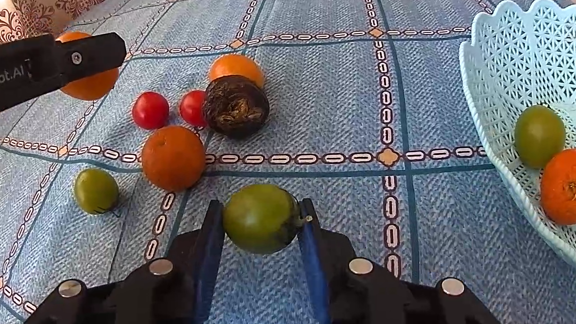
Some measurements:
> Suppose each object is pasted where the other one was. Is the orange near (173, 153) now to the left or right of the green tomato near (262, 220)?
right
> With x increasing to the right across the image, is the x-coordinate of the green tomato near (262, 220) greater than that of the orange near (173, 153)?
yes
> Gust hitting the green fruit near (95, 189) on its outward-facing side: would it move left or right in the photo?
right
